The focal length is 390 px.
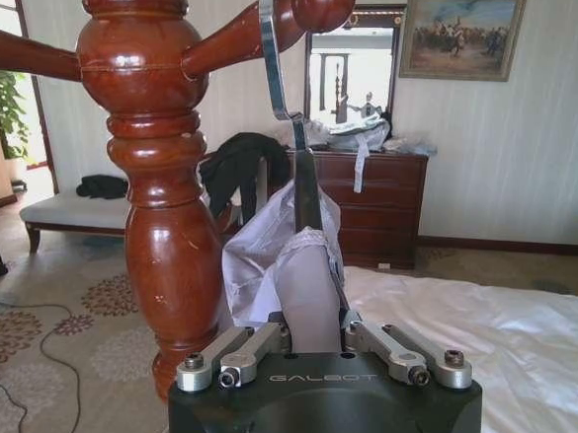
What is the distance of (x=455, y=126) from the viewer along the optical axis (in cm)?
317.4

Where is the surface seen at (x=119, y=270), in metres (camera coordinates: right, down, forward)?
(-1.285, 0.413, 2.929)

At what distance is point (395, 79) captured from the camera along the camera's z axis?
310.0 cm

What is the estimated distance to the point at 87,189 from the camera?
11.389 ft

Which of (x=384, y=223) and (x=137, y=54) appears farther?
(x=384, y=223)

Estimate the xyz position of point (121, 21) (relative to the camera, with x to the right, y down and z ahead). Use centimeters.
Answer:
(-10.6, -12.3, 24.9)

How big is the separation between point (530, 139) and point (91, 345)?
3456 millimetres

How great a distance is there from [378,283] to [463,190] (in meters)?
2.220

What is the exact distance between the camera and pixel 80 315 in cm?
237.1

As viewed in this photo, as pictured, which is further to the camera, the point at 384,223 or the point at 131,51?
the point at 384,223

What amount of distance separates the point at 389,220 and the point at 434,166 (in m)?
0.714

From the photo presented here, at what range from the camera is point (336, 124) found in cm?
310.6

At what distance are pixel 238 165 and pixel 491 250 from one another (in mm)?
2377

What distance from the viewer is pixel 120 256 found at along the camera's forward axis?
3.125 m

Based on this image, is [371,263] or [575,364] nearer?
[575,364]

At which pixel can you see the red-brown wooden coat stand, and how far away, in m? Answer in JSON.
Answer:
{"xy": [160, 186], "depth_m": 0.292}

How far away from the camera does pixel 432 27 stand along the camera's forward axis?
9.698 feet

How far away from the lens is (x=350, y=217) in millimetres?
3009

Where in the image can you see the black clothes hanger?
[307, 190]
